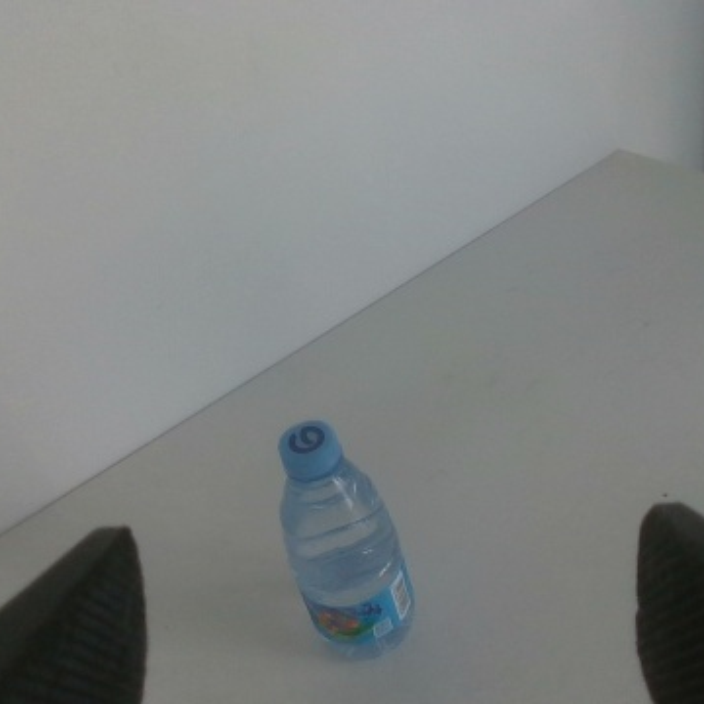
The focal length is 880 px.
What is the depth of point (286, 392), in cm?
76.1
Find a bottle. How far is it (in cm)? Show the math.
Location: (345, 556)
Edge pixels: (289, 556), (393, 521)
Span in pixels = sqrt((393 - 289)^2 + (556 - 521)^2) = 110 px
Physical span: about 6.2 cm
Depth = focal length * physical span / span in pixels = 880 * 6.2 / 110 = 49.6 cm
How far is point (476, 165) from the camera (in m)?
0.83
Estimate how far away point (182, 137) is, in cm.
64.0
